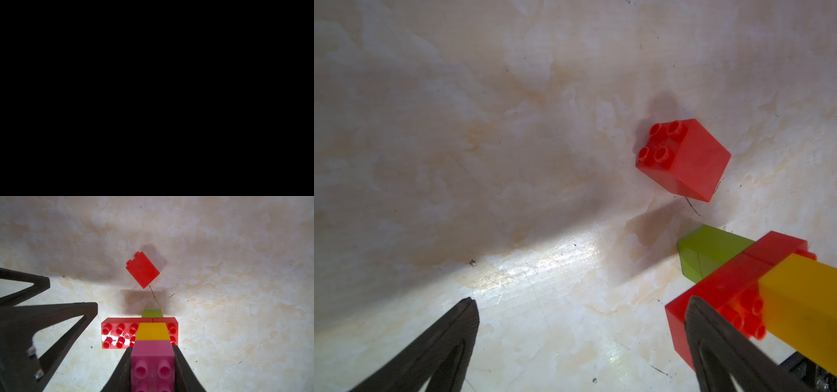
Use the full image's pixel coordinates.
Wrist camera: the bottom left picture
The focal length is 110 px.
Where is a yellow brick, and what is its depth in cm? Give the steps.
Location: (152, 331)
Opposite edges: (137, 332), (167, 331)
Apparent span = √((167 − 137)² + (332 − 331)²) = 30 px
Physical span ≈ 3.1 cm
Distance = focal length × physical span ÷ apparent span = 110 × 3.1 ÷ 30 = 11.4 cm
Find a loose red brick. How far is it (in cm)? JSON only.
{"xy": [142, 272], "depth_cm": 15.6}
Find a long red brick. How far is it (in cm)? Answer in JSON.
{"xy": [118, 333], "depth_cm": 13.4}
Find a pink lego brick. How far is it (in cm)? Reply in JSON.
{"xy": [152, 363], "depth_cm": 7.8}
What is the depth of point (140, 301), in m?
0.192
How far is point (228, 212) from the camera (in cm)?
17.8
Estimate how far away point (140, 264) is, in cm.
15.5
